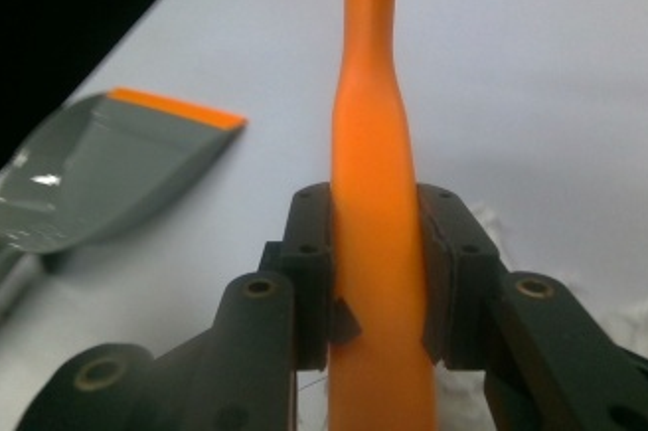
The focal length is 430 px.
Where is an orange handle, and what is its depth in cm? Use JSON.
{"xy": [376, 202], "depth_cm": 9.2}
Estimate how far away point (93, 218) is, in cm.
30.7
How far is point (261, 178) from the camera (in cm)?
26.8
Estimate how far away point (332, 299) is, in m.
0.083
